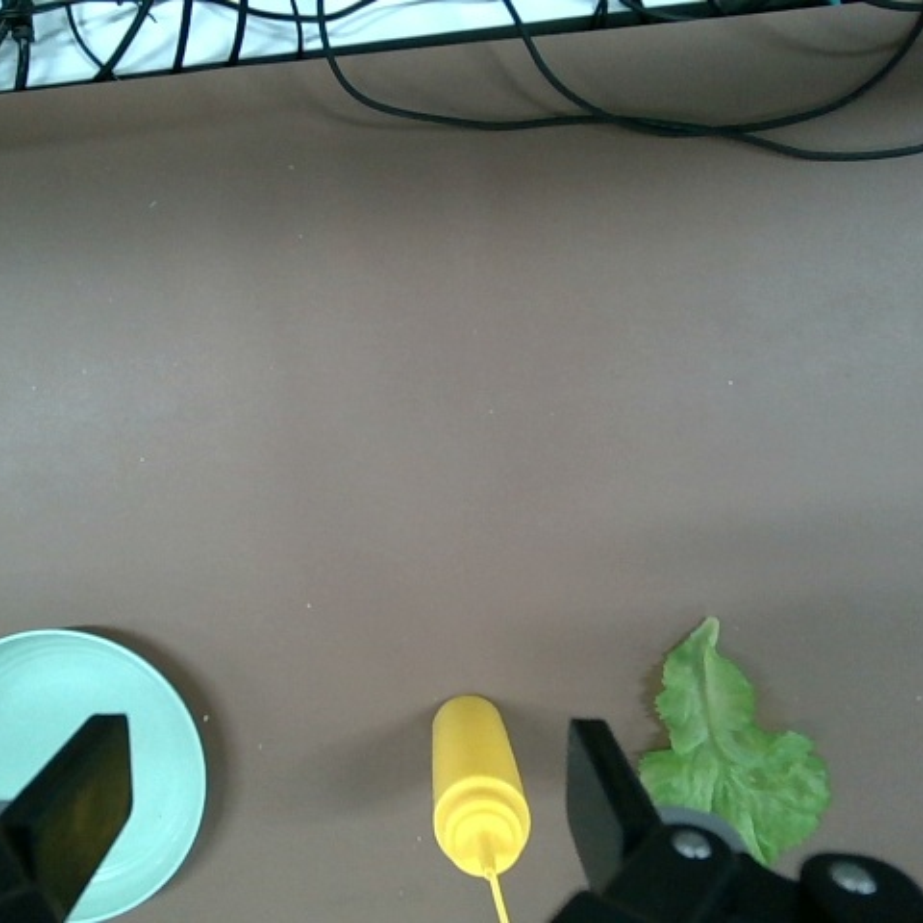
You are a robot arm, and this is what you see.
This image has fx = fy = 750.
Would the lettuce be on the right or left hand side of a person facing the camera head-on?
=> Left.
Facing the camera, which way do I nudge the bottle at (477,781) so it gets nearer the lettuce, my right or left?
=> Left.
